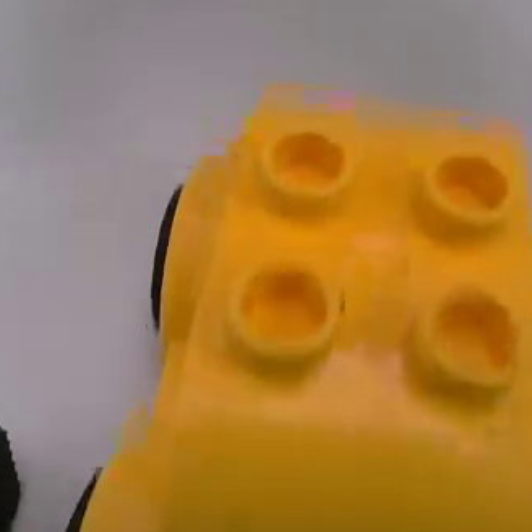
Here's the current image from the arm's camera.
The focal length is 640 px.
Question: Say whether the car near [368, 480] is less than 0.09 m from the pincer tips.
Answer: yes

